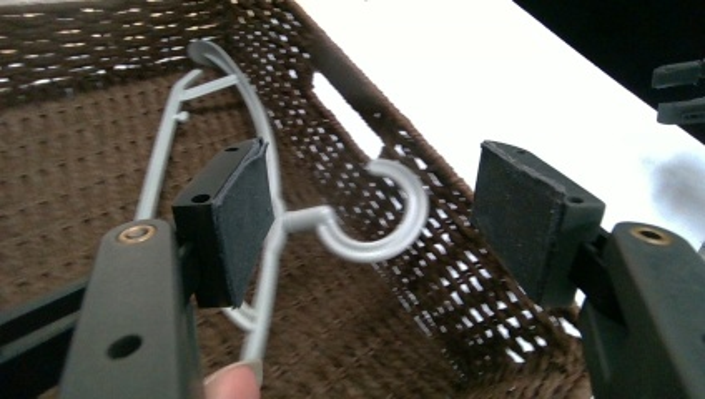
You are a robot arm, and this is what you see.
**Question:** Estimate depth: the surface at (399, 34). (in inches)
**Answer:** 18.6in

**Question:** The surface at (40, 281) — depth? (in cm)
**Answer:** 21.4cm

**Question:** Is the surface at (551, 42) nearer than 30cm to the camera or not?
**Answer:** no

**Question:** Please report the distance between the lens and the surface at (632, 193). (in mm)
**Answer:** 422mm

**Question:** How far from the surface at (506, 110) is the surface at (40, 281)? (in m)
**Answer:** 0.468m

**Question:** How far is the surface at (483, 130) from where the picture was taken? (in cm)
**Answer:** 40.9cm

